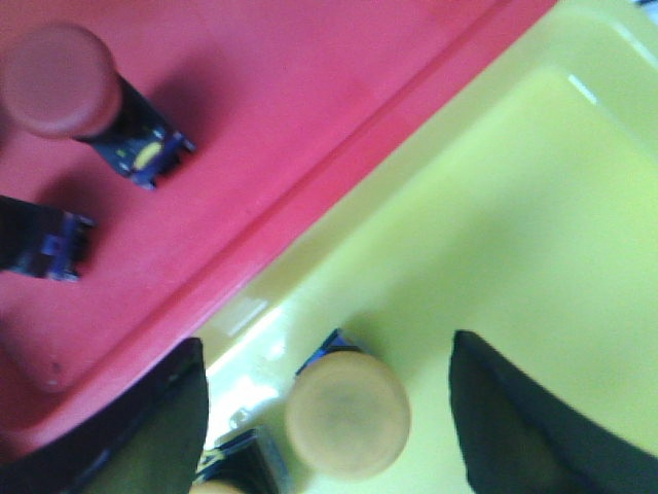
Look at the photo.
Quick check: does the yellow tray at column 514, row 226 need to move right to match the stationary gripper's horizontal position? no
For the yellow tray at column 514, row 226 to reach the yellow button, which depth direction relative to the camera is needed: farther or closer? closer
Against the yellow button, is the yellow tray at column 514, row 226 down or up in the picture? up
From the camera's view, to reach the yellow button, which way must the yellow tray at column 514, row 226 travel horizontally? left
